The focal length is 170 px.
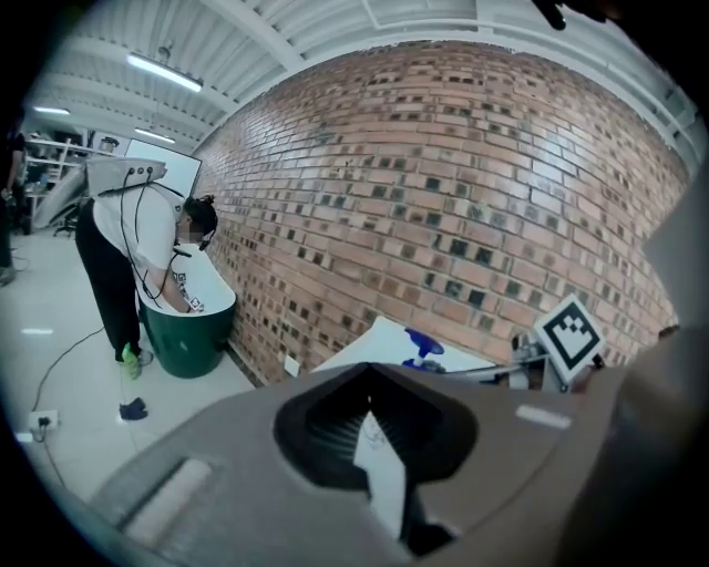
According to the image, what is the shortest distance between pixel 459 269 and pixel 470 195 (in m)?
0.23

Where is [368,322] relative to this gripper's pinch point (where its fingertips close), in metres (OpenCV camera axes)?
(0.019, 0.086, 0.451)

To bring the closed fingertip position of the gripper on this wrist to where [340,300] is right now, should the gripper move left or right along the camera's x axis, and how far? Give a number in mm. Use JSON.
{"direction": "left", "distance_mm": 80}

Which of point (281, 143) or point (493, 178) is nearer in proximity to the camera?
point (493, 178)

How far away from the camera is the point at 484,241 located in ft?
1.33

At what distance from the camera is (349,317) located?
0.59 meters

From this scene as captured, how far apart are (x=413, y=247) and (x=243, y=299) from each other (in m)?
0.99

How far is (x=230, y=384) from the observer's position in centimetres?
81.4

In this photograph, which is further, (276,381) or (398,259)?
(276,381)

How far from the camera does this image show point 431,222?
0.47 m

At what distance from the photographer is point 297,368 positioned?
2.332 feet

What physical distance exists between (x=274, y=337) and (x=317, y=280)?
0.41 metres

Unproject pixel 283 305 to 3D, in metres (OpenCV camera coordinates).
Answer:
(-0.362, 0.108, 0.736)

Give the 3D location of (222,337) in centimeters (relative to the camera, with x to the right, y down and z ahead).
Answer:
(-84.0, 33.5, 81.7)

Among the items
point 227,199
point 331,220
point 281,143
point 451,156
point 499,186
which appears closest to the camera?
point 499,186

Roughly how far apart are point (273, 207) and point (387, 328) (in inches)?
31.57

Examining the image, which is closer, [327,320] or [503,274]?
[503,274]

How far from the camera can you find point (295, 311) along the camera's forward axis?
70.4 cm

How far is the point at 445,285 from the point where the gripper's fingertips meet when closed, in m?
0.43

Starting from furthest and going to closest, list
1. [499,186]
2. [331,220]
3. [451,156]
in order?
[331,220], [451,156], [499,186]

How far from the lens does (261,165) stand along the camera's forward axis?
839 mm

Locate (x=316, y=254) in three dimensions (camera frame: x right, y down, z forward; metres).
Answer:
(-0.176, -0.112, 0.648)

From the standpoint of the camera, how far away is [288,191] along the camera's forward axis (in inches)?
28.42

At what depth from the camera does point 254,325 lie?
84.9 centimetres

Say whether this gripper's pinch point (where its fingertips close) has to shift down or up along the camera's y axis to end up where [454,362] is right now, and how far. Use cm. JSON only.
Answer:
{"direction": "down", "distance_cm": 17.5}

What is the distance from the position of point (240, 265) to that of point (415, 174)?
104.3 cm

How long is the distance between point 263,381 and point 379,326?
0.86 meters
